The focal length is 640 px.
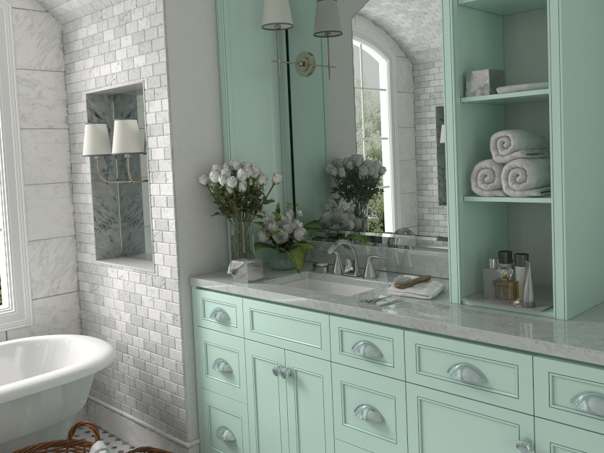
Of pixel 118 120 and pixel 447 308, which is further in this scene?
pixel 118 120

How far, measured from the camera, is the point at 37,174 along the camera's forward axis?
13.7 feet

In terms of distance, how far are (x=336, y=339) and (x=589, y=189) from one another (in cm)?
122

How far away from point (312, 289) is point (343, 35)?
1.44m

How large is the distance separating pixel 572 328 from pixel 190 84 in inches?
91.4

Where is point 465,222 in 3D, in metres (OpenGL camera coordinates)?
(0.70, 0.02, -2.74)

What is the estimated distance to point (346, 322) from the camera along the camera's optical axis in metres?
2.82

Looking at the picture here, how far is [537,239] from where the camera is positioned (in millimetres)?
2923

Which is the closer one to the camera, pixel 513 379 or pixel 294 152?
pixel 513 379

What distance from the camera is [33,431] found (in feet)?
10.6

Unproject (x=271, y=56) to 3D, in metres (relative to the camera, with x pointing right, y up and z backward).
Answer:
(-0.19, 1.05, -3.90)

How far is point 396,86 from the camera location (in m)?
3.35

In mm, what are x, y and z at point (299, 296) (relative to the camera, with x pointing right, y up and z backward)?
(-10, -324, -3016)

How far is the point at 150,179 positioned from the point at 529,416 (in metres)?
2.35

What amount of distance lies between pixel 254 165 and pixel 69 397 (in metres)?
1.55

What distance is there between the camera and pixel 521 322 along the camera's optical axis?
7.96 ft

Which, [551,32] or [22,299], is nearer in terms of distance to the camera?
[551,32]

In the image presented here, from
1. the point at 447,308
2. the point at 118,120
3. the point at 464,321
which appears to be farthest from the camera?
the point at 118,120

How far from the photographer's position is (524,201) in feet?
8.28

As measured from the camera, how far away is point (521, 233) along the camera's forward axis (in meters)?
2.97

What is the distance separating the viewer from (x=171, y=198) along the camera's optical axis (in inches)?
139

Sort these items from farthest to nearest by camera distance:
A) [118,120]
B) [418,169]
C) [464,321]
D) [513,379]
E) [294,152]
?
[294,152]
[118,120]
[418,169]
[464,321]
[513,379]

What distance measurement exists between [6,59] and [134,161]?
103cm
